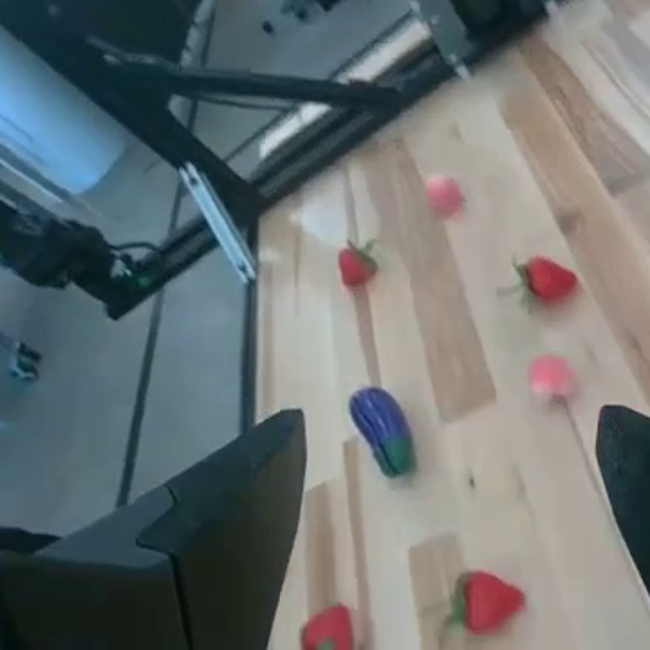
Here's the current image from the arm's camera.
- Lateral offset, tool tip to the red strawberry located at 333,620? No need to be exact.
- Around 5 cm to the left.
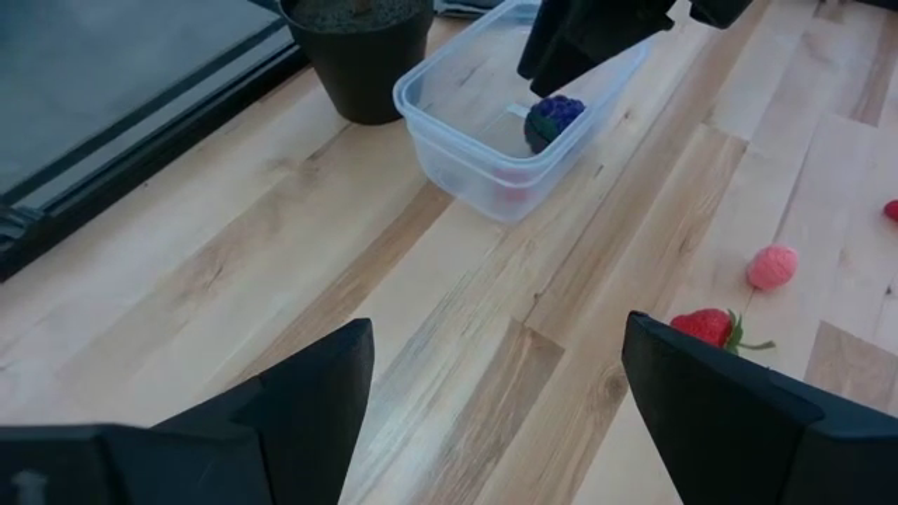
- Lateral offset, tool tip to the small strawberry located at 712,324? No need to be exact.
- Around 15 cm to the right.
